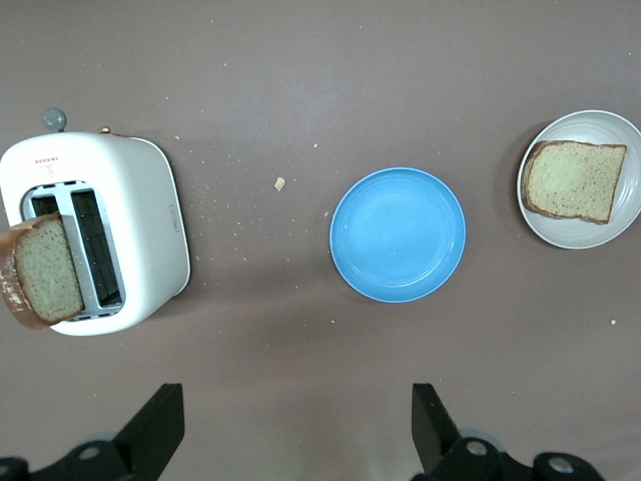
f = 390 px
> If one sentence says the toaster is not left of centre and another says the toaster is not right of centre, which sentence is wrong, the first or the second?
The first.
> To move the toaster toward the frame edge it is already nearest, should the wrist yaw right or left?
Right.
